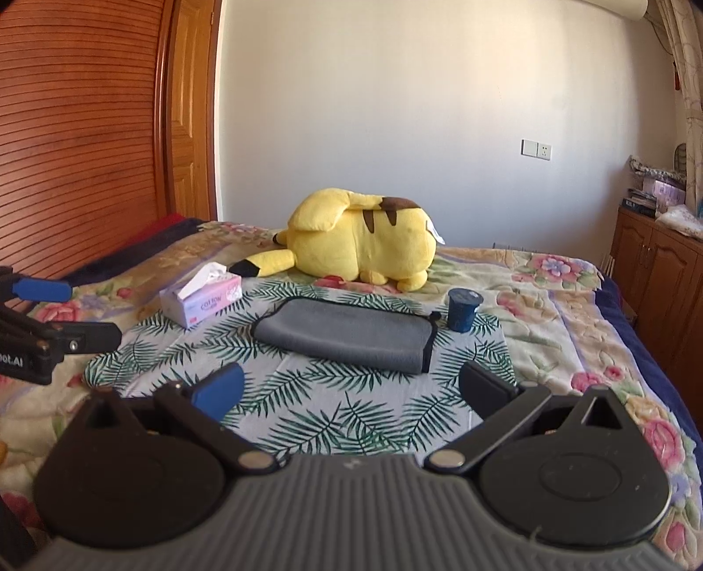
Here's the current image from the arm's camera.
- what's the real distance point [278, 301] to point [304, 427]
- 13.1 inches
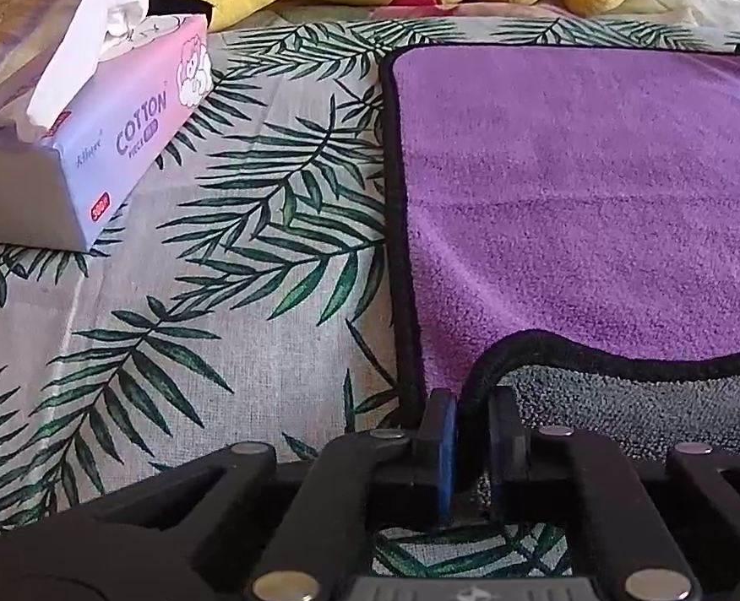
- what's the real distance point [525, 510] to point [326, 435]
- 3.9 inches
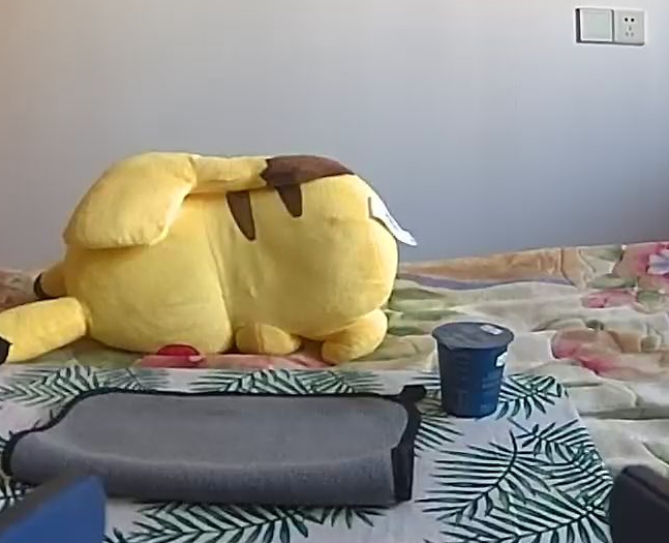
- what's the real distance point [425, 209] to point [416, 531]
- 55.5 inches
